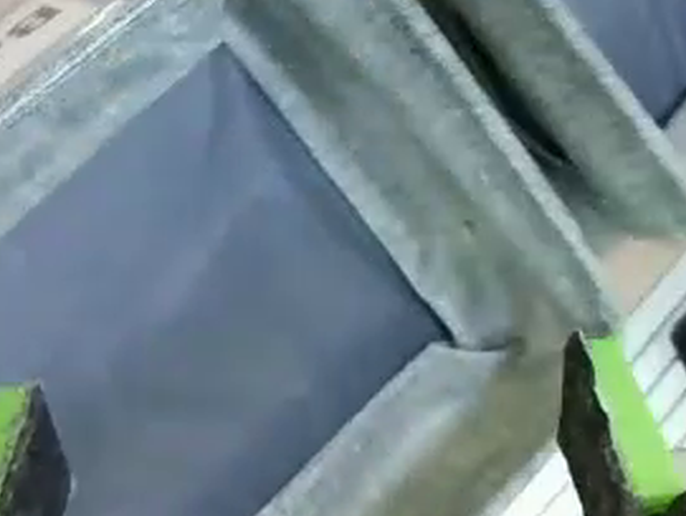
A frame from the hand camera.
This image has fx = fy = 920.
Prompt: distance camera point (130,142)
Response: ~34.7 cm

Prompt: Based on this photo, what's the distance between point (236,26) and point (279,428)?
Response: ~16.6 cm

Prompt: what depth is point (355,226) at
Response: ~39.0 cm

